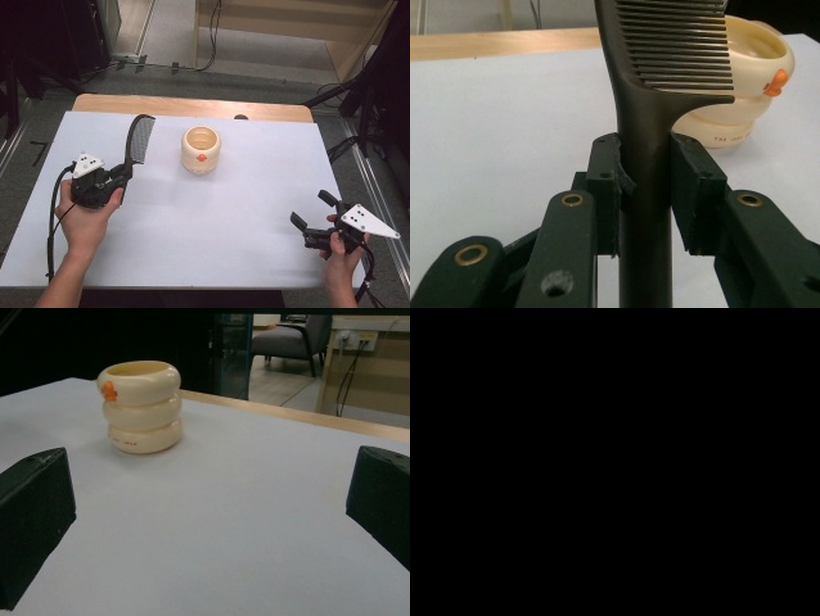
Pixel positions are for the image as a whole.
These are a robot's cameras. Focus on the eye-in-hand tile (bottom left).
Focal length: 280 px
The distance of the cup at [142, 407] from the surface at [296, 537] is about 8.4 in.
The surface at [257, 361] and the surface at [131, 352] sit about 112.7 in from each other.
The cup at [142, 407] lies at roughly 12.7 in from the camera.
